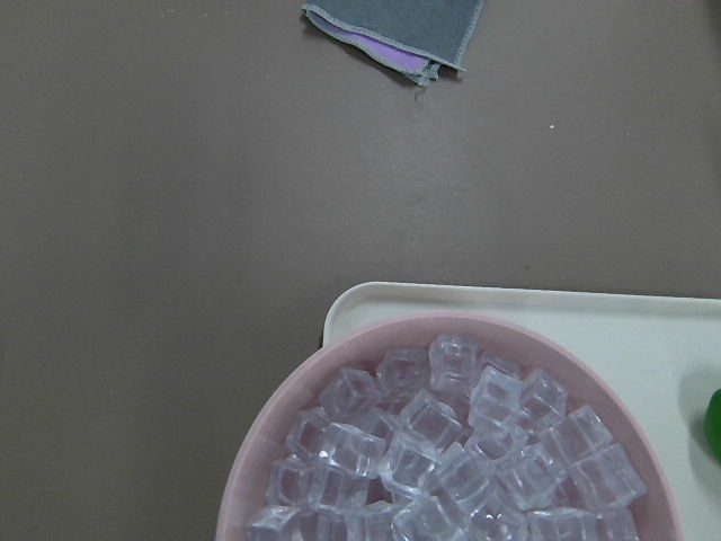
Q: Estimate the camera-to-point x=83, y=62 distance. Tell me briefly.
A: From the lens, point x=83, y=62 is about 39.5 cm away.
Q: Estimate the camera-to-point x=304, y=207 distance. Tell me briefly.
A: From the lens, point x=304, y=207 is about 37.0 cm away.
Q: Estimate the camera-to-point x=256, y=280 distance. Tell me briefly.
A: From the lens, point x=256, y=280 is about 35.1 cm away.
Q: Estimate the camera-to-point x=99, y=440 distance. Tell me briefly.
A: From the lens, point x=99, y=440 is about 31.2 cm away.
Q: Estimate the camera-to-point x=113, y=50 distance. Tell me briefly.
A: From the lens, point x=113, y=50 is about 40.1 cm away.
